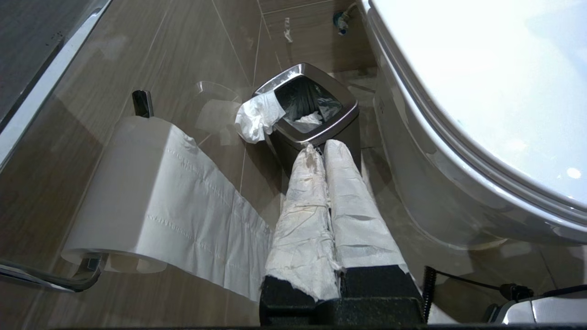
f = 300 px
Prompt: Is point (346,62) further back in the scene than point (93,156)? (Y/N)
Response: Y

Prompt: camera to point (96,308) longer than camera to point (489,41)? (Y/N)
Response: N

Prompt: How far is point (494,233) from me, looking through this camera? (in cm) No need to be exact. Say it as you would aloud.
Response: fifty centimetres

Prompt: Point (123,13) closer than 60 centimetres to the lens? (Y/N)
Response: Y

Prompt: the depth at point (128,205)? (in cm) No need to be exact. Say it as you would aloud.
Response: nineteen centimetres

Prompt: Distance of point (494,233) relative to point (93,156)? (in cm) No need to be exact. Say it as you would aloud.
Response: fifty-nine centimetres

